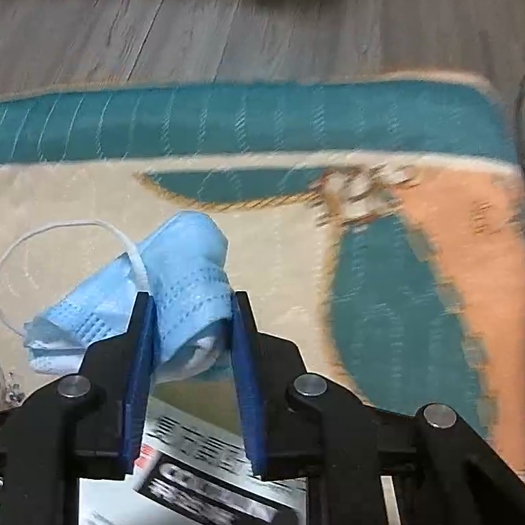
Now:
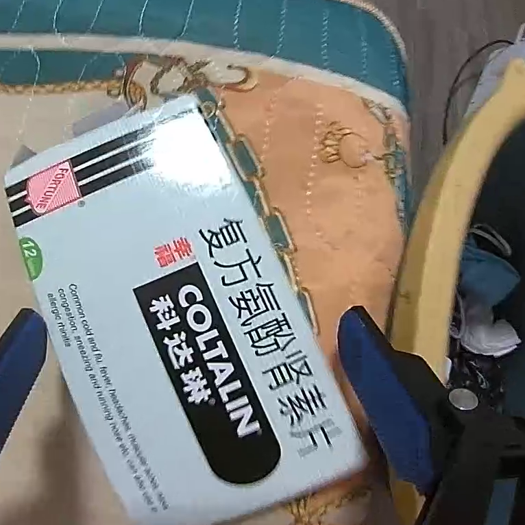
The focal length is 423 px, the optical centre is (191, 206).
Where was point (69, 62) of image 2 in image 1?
[266, 179]
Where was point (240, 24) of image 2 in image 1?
[399, 127]
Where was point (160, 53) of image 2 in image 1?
[344, 164]
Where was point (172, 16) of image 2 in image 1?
[343, 127]
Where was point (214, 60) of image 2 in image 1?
[387, 164]
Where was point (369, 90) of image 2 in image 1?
[495, 165]
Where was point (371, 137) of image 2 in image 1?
[502, 205]
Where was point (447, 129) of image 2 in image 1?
[522, 140]
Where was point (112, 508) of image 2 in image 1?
hidden
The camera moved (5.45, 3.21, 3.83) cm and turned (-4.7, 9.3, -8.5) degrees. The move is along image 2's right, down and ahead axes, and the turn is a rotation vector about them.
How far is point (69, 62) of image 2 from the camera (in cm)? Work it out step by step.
Match in image 1: (266, 179)
Lens distortion: too large to triangulate
Depth by eye ~ 15.7 cm
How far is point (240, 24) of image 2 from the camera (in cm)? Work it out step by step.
Match in image 1: (399, 127)
Lens distortion: too large to triangulate
Depth by eye ~ 15.8 cm
